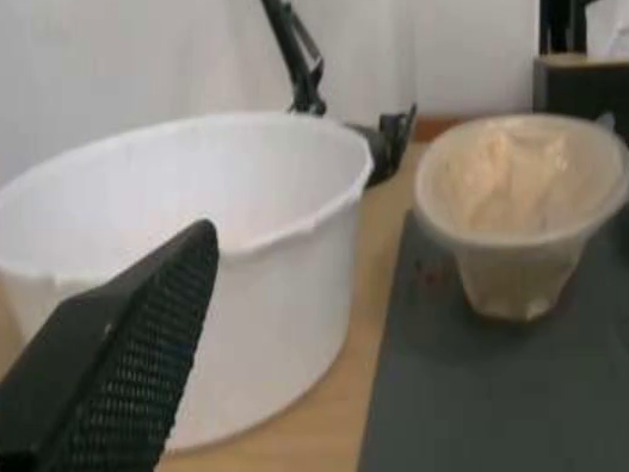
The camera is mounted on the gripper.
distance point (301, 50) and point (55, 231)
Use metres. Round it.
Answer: roughly 0.32 metres
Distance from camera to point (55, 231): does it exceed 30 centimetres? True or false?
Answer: true
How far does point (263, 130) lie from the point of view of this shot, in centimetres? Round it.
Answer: roughly 48 centimetres
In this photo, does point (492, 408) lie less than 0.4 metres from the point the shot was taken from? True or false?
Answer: true
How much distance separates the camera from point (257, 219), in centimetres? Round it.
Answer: roughly 48 centimetres
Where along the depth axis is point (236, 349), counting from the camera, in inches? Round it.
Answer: roughly 13 inches
